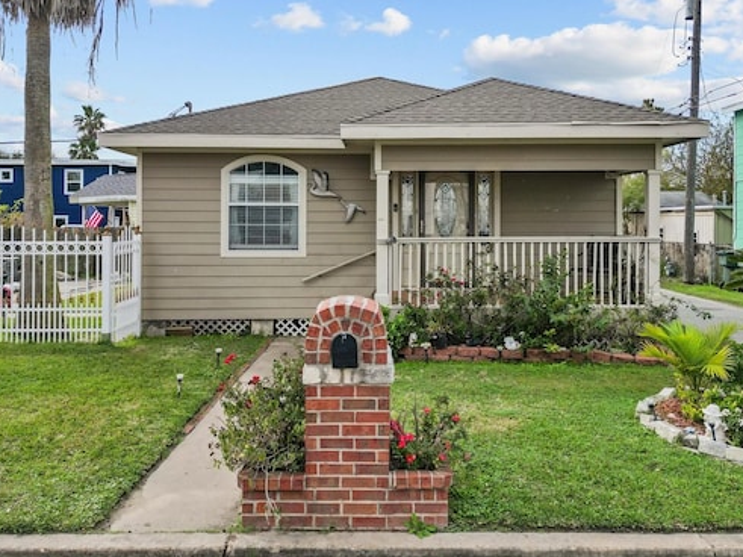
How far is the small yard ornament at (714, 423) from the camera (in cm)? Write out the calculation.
Endpoints: (711, 403), (718, 442)
Physical span ≈ 26.2 cm
Span in pixels = √((718 − 711)² + (442 − 403)²) = 40 px
Focal length ≈ 590 px
Distance = focal length × physical span / span in pixels = 590 × 26.2 / 40 = 386.4 cm
